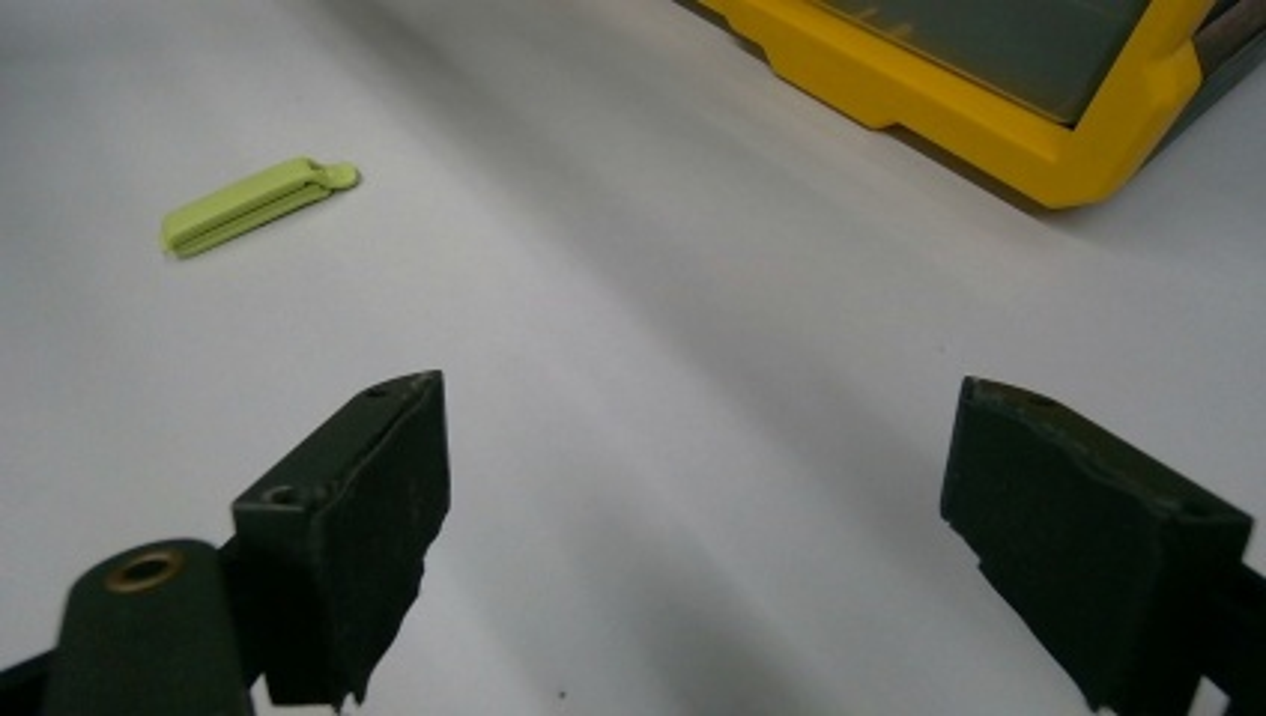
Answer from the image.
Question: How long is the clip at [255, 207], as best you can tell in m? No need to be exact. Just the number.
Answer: 0.07

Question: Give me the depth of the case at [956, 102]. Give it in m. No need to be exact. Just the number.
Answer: 0.21

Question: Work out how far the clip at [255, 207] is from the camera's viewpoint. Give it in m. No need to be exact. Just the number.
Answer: 0.22

